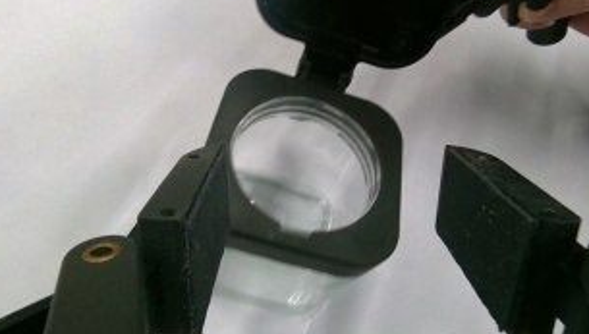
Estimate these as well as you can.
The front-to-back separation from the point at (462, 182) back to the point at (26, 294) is 8.4 cm.
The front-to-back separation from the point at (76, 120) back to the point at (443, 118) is 7.3 cm.
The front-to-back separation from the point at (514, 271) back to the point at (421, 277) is 15.5 cm.
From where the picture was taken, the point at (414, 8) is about 15.6 cm away.
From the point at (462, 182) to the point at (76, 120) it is 20.8 cm.
